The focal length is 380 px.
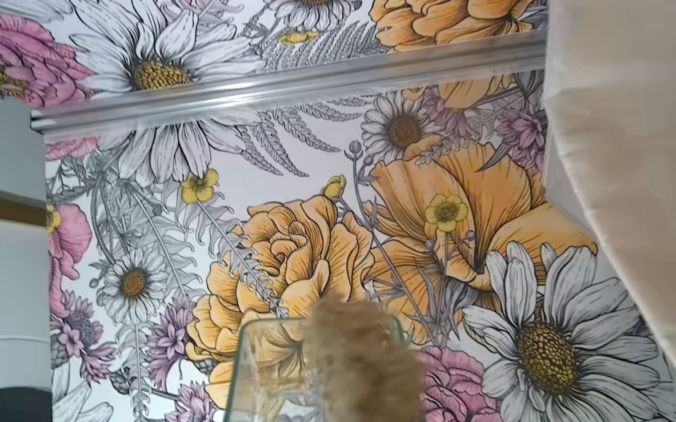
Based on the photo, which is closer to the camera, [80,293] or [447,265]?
[447,265]

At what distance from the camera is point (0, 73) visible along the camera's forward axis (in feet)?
1.865

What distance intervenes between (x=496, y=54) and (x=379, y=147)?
22.5cm

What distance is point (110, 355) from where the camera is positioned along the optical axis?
2.037 ft

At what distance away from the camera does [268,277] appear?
0.617 m

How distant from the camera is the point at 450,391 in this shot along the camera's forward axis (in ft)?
1.871

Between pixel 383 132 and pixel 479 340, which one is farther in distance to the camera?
pixel 383 132

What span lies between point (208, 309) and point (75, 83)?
0.401 meters

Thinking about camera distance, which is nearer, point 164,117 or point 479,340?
point 479,340

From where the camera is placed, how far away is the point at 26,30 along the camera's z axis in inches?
19.38

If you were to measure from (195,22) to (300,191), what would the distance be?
0.876ft

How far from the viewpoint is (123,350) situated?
62.0 cm

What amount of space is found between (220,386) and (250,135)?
390mm

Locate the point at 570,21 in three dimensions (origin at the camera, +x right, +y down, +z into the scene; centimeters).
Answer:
(9.5, -7.2, 16.6)

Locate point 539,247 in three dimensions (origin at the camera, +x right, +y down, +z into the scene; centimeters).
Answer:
(30.7, 5.4, 59.6)

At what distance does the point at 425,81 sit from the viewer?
64.4 cm

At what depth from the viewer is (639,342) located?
57.0 cm
